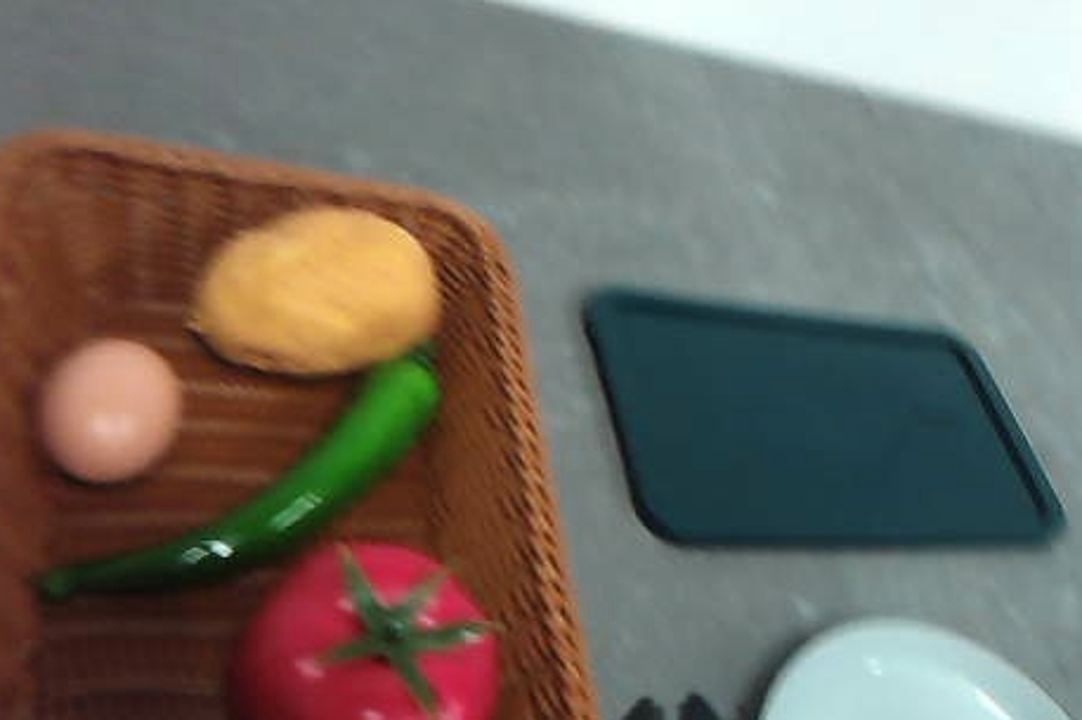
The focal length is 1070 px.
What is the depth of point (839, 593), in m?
0.52
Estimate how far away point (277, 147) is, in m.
0.55
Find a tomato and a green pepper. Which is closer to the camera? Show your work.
Tomato: pixel (362, 671), depth ≈ 31.1 cm
Green pepper: pixel (395, 404), depth ≈ 42.1 cm
Comparison: 31.1 < 42.1
Answer: tomato
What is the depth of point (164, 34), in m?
0.57
